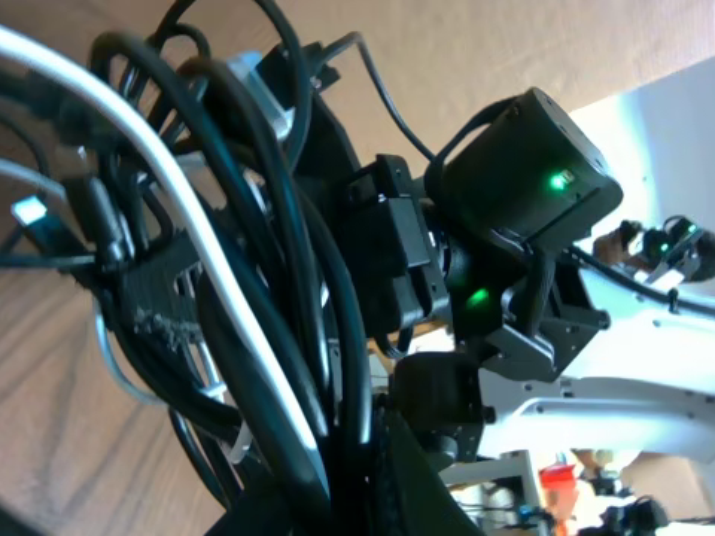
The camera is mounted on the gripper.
Q1. Tell me by how much the surface at (64, 438) is farther from the camera than the surface at (166, 323).
1) 4 in
2) 2 in
A1. 1)

Q2. Of the two, the surface at (429, 308) and the surface at (432, 380), which one is farther back?
1) the surface at (432, 380)
2) the surface at (429, 308)
A2. 1)

Q3. Verify: the surface at (385, 311) has smaller depth from the camera than the surface at (316, 329).
1) No
2) Yes
A3. 1)

Q4. What's the z-distance of the surface at (353, 240) from the camera?
1) 7 in
2) 3 in
3) 2 in
A4. 1)

Q5. Please give distance of the surface at (166, 323) from the surface at (432, 380).
1) 11 in
2) 6 in
3) 4 in
4) 2 in
A5. 1)

Q6. Please estimate how far the surface at (64, 438) lies from the surface at (316, 329).
1) 5 in
2) 9 in
A6. 2)

